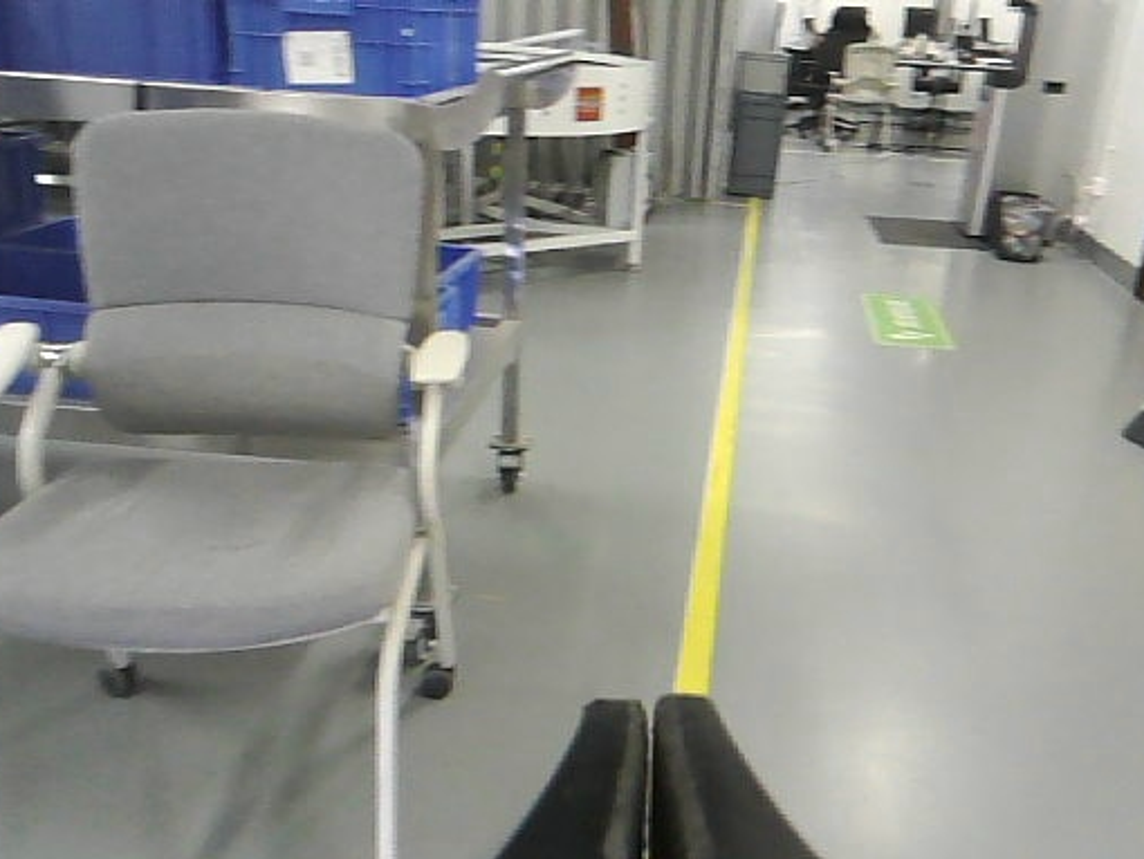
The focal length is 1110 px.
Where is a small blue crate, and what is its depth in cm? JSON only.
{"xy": [330, 45], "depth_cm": 168.8}
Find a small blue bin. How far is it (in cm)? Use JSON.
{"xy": [137, 39], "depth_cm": 169.1}
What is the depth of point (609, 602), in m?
2.100
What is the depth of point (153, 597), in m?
1.181
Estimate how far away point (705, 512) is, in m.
2.499
